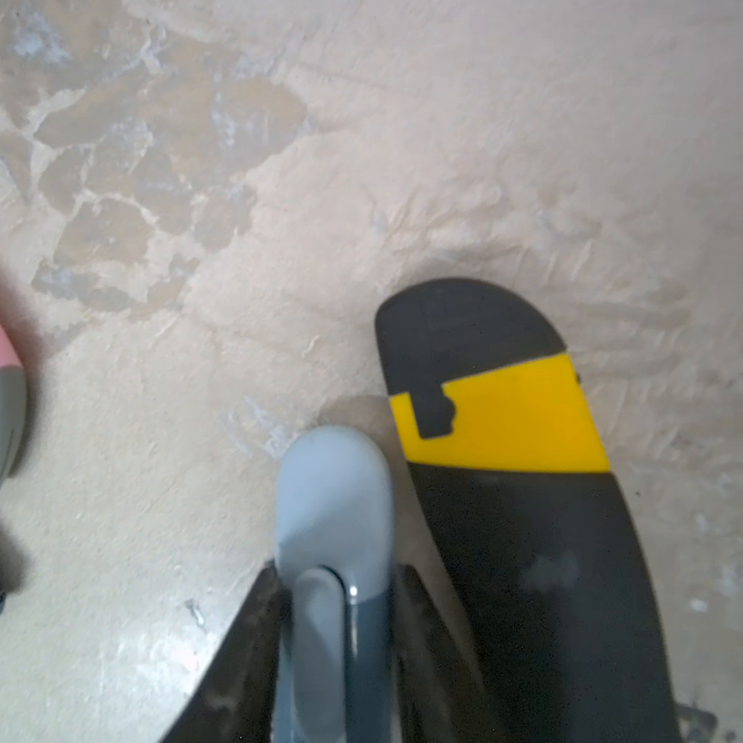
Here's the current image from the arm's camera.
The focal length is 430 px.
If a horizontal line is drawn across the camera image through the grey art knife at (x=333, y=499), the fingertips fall below it.
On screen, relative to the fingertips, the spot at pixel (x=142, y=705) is lower.
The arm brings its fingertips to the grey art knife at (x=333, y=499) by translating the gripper 2 mm to the left, 24 mm up and 4 mm forward.
